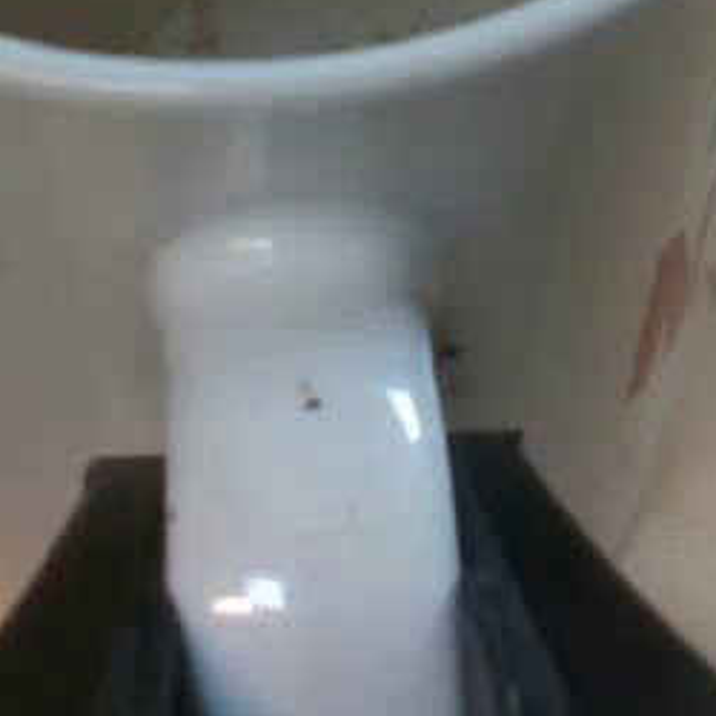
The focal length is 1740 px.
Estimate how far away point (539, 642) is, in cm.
8.1
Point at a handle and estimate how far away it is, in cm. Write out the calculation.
Pixel: (313, 531)
Edge pixels: (171, 529), (451, 516)
Apparent span = √((451 - 171)² + (529 - 516)²) = 280 px
Physical span ≈ 1.5 cm
Depth = focal length × physical span / apparent span = 1740 × 1.5 / 280 = 9.3 cm
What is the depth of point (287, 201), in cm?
11.0
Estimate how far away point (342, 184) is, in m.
0.110
